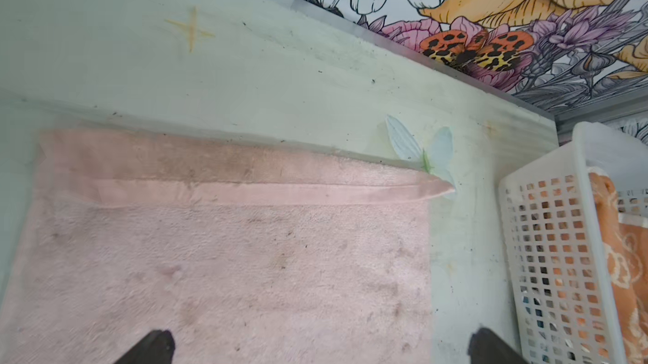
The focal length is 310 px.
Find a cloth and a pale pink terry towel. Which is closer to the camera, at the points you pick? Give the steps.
Cloth: pixel (630, 234), depth ≈ 42.6 cm
Pale pink terry towel: pixel (260, 251), depth ≈ 22.3 cm
Comparison: 22.3 < 42.6
Closer: pale pink terry towel
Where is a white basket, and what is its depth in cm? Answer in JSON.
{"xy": [560, 278], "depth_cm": 30.7}
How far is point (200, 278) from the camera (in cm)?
20.0
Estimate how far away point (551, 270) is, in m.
0.316
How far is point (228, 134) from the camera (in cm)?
22.8
